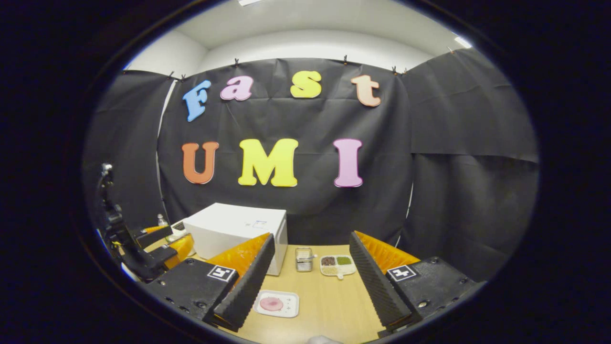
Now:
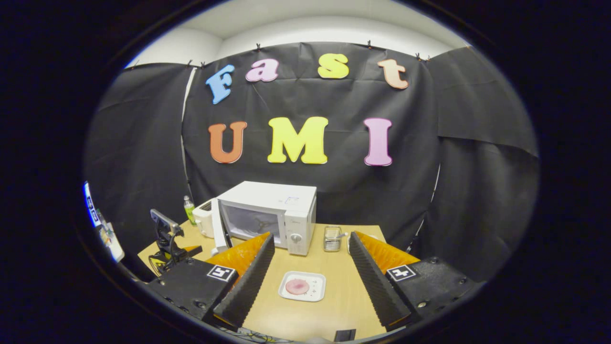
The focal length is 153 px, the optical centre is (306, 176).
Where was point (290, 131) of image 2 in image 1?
[260, 154]
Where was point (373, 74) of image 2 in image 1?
[346, 92]
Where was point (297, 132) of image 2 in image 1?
[267, 154]
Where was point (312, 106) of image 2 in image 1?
[283, 128]
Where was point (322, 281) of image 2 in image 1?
[295, 299]
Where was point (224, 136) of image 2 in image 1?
[197, 156]
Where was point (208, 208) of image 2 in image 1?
[181, 228]
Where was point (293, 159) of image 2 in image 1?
[263, 182]
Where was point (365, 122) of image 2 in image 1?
[335, 143]
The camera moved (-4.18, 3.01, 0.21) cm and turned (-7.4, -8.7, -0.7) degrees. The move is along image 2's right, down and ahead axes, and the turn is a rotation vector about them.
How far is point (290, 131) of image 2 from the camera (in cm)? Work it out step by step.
In image 1: (260, 154)
Lens distortion: too large to triangulate
Estimated depth ≈ 85.6 cm
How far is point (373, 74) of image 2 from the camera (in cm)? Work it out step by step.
In image 1: (346, 92)
Lens distortion: too large to triangulate
Estimated depth ≈ 67.0 cm
